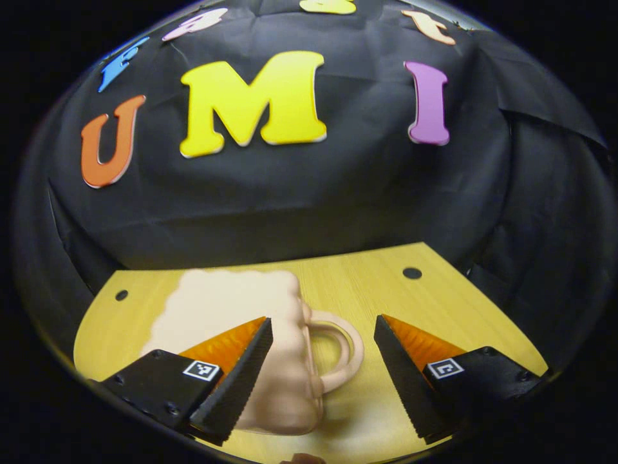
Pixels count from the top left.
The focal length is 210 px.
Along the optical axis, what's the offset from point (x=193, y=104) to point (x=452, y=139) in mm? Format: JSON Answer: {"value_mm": 83}
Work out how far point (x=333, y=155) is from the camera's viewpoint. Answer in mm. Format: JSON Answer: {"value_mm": 410}
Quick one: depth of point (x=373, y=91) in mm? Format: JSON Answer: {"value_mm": 341}
